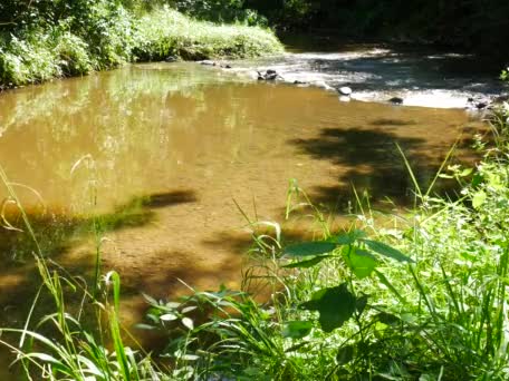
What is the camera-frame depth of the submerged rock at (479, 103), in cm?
1014.5
